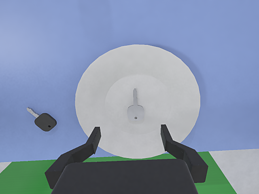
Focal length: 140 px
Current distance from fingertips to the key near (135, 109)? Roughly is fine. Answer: Distance is 4cm.
